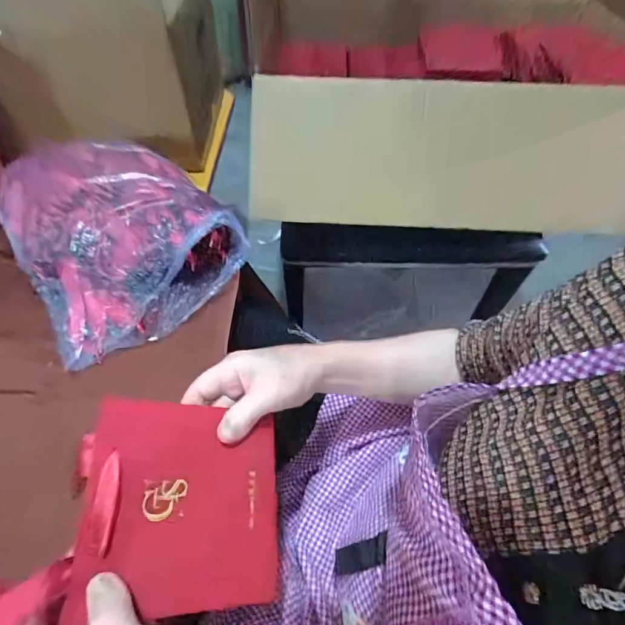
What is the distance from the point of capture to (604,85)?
1.764 ft

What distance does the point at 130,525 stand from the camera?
243mm

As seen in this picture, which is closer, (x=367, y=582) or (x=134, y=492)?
(x=134, y=492)

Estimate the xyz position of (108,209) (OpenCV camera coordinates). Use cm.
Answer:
(-26.7, -13.3, 47.2)

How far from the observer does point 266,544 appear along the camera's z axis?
0.288m

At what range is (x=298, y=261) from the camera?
26.76 inches

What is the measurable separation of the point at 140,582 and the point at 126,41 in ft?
2.576

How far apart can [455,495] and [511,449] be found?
51mm

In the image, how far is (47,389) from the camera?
16.43 inches

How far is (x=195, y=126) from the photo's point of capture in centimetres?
114.3

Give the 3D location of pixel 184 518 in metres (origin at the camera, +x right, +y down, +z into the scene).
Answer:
(-0.098, 0.158, 0.265)

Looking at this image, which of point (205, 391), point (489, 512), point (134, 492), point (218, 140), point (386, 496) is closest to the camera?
point (489, 512)

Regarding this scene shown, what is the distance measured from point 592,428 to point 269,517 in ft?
0.792

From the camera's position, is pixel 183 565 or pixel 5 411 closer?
pixel 183 565

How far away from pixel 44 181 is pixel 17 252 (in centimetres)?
10.0

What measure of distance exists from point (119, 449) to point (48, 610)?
9.5cm

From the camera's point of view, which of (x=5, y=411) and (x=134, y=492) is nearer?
(x=134, y=492)

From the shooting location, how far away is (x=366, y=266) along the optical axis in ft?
2.284

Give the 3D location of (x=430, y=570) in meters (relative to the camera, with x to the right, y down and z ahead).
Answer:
(0.076, 0.168, 0.230)

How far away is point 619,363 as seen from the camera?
0.649 ft

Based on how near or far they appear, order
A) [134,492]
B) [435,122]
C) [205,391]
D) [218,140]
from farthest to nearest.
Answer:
[218,140], [435,122], [205,391], [134,492]

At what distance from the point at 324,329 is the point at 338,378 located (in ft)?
2.419

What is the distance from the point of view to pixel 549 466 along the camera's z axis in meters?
0.215
